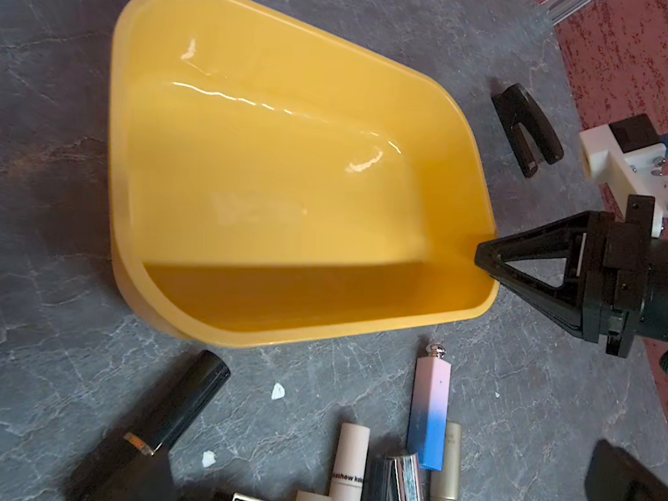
Input: Does the TCP fall short of the glossy yellow plastic box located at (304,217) after 300 millimetres along its heading? Return a boolean.
Output: False
Input: Is my end effector aligned on the glossy yellow plastic box inside 49 millimetres? Return a boolean.
Output: False
